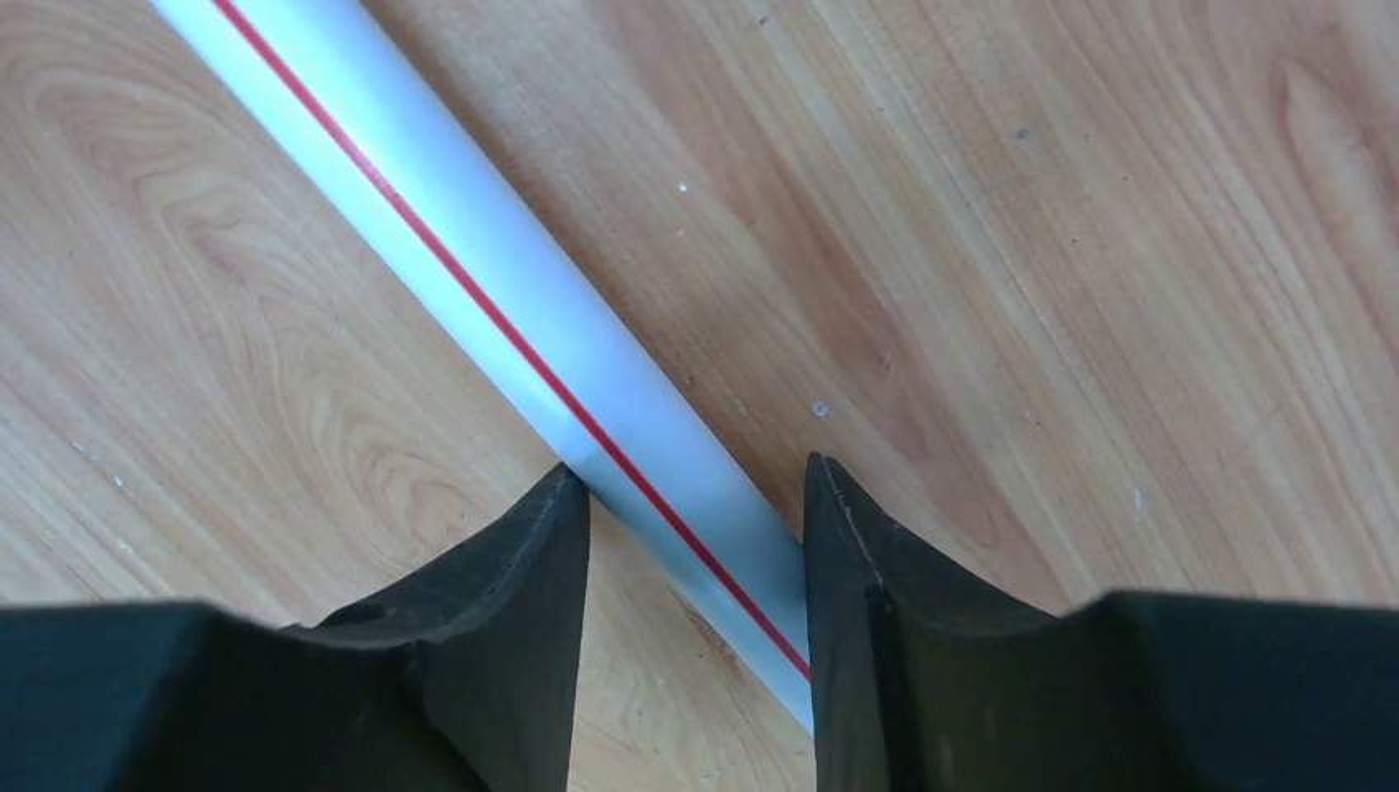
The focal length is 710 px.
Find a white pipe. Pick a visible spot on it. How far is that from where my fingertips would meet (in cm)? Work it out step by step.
Where the fingertips would meet: pixel (664, 477), depth: about 14.9 cm
White pipe: pixel (304, 56), depth: about 10.6 cm
Forward = object depth - fingertip depth = 10.6 - 14.9 = -4.3 cm
Right of the fingertips: about -5.3 cm
Down from the fingertips: about -6.9 cm
Total distance = sqrt(forward^2 + right^2 + down^2) = sqrt((-4.3)^2 + (-5.3)^2 + (-6.9)^2) = 9.7 cm
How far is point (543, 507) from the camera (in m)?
0.11
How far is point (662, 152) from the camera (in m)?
0.13
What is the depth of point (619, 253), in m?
0.14
